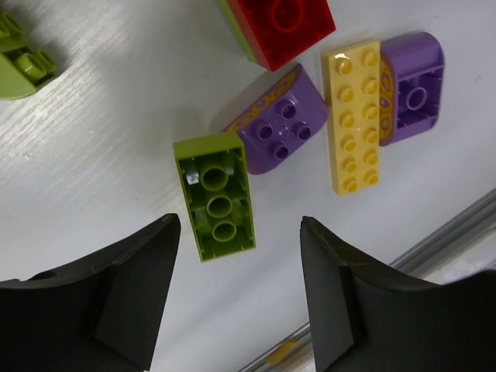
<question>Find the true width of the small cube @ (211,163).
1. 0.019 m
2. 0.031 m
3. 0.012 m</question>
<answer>2</answer>
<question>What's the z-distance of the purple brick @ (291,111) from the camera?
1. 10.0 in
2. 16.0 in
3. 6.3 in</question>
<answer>3</answer>
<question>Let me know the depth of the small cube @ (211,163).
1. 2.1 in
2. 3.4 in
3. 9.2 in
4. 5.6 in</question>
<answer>4</answer>
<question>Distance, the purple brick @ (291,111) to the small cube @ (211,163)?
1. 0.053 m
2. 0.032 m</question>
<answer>1</answer>
